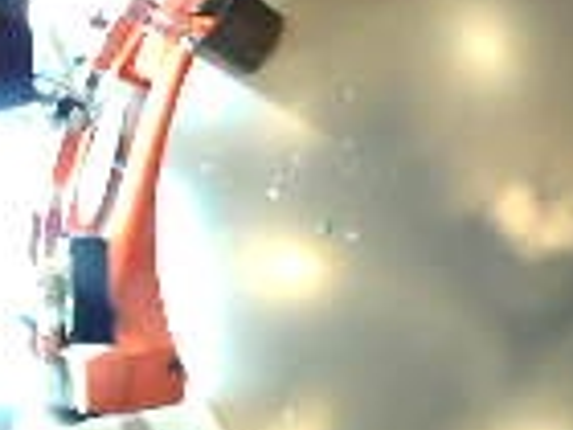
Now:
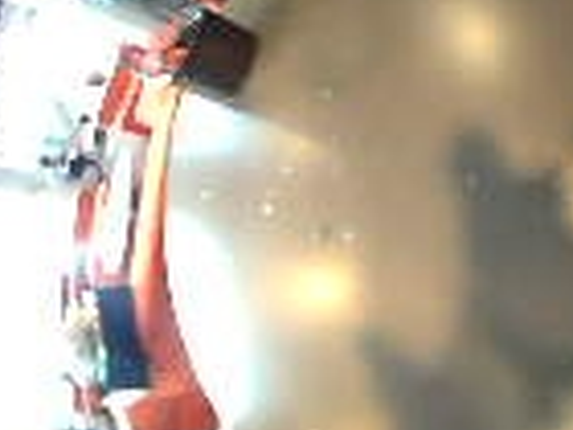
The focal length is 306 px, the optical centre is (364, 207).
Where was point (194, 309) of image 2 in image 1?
[177, 274]
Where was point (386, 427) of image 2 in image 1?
[348, 405]
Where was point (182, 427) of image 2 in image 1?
[140, 387]
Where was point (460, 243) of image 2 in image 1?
[439, 252]
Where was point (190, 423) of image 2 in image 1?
[149, 384]
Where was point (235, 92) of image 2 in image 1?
[253, 71]
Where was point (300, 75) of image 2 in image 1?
[321, 67]
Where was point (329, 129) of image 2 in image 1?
[336, 125]
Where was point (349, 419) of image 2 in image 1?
[315, 394]
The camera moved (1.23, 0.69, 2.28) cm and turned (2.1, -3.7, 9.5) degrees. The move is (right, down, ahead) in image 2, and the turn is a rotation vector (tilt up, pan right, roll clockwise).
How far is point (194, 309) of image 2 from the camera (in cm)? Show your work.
In image 1: (177, 274)
Lens distortion: too large to triangulate
Depth ≈ 38.4 cm
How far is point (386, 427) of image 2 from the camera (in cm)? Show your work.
In image 1: (348, 405)
Lens distortion: too large to triangulate
Depth ≈ 20.1 cm
